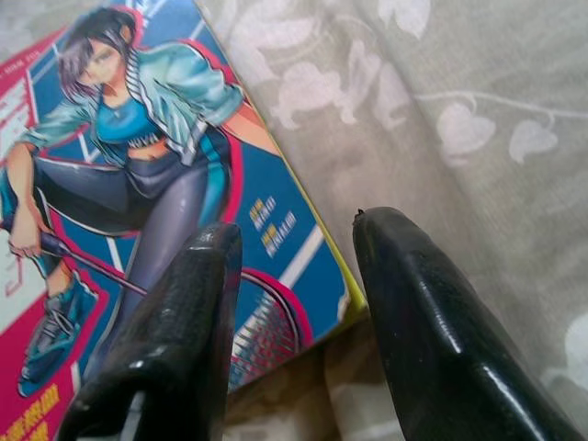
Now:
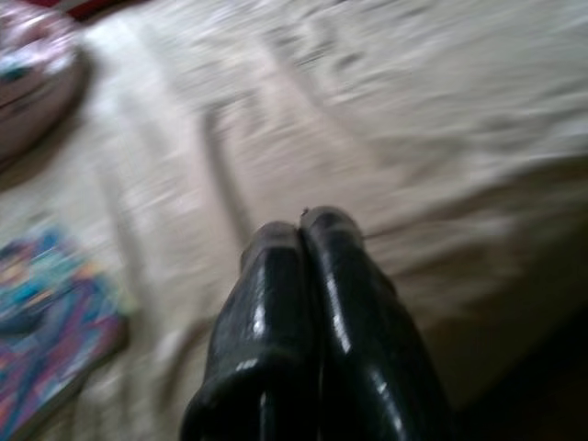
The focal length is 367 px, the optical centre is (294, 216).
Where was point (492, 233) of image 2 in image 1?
out of view
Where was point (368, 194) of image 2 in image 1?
out of view
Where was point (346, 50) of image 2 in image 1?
out of view
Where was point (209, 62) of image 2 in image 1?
out of view
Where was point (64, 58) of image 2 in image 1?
out of view
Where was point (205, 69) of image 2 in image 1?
out of view
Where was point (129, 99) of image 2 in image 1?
out of view
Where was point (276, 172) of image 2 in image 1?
out of view
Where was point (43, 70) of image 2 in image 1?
out of view
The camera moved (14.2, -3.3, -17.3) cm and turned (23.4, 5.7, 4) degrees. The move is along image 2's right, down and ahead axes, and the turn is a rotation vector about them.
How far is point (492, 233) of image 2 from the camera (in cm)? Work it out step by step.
In image 1: out of view, so can't triangulate
Depth ~ 27.5 cm
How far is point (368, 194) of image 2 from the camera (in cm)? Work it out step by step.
In image 1: out of view, so can't triangulate
Depth ~ 32.7 cm
